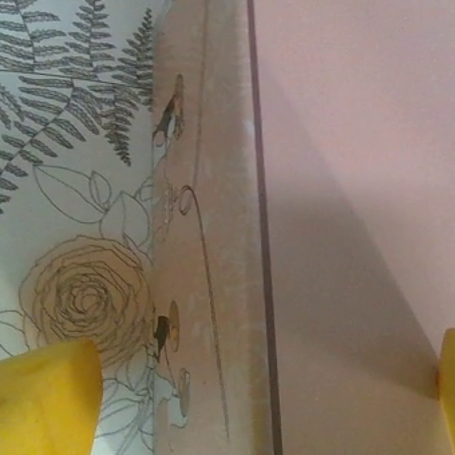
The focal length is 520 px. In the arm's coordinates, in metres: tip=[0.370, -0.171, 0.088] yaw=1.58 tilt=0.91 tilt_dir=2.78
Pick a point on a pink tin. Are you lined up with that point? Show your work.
Pink tin: at (388, 118)
Where the gripper would land if it went straight down: (268, 362)
Error right in the picture ~ 0.021 m
Error up in the picture ~ 0.046 m
Picture right, in the arm's axes = (cos(yaw), sin(yaw)) = (cos(1.58), sin(1.58)) = (-0.009, 1.000)
Picture up, in the arm's axes = (-sin(yaw), cos(yaw)) = (-1.000, -0.009)
Move = error right * picture right + error up * picture up = 0.021 * (-0.009, 1.000) + 0.046 * (-1.000, -0.009) = (-0.046, 0.021) m
Goal = tip + move = (0.370, -0.171) + (-0.046, 0.021) = (0.324, -0.150) m
Length of the move = sqrt((-0.046)**2 + 0.021**2) = 0.051 m
Lined up (within 0.02 m)? 0.051 >= 0.02, so no
